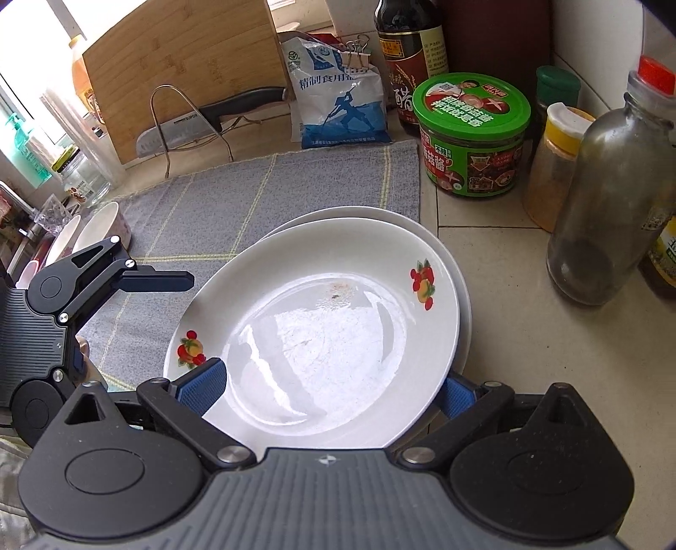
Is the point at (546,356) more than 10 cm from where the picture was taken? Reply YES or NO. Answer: YES
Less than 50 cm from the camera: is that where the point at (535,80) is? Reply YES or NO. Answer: YES
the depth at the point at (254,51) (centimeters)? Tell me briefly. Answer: It's about 30.5 cm away.
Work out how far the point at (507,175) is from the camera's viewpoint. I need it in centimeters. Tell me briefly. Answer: Looks like 22.3 cm.
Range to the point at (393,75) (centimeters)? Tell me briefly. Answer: It's about 26.0 cm away.
